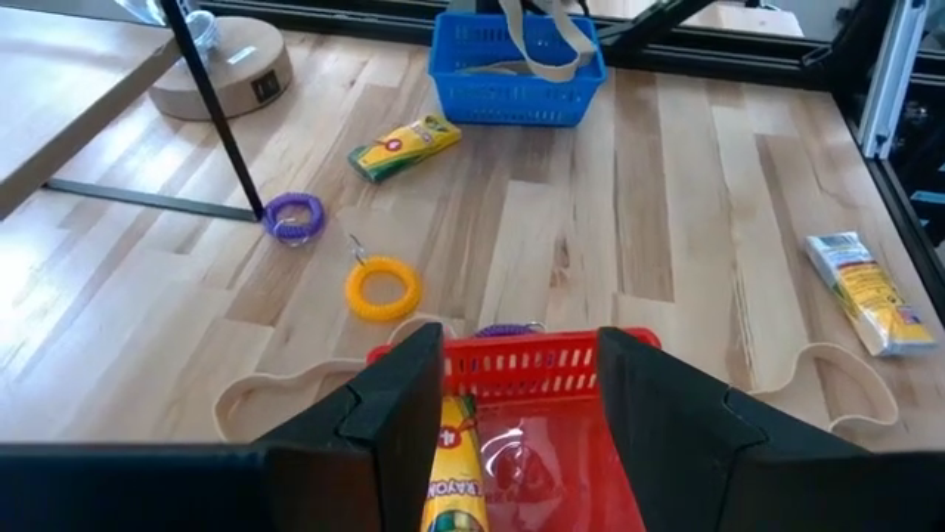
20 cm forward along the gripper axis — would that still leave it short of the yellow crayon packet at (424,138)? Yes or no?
yes
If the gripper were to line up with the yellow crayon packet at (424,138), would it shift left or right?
left
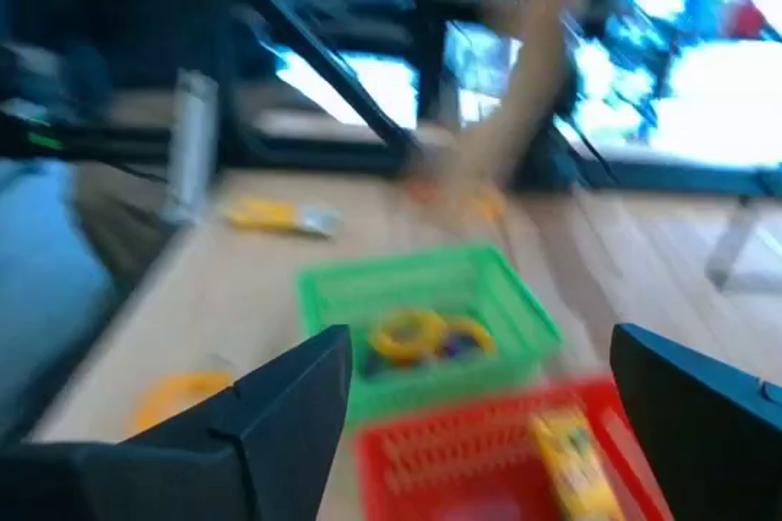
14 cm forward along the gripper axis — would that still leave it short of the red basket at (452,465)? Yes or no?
no
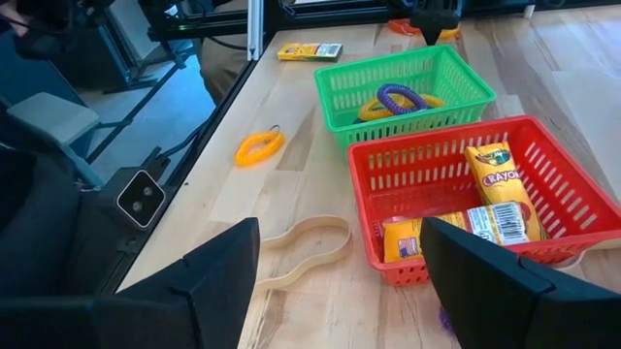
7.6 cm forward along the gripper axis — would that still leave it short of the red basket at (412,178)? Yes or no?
yes
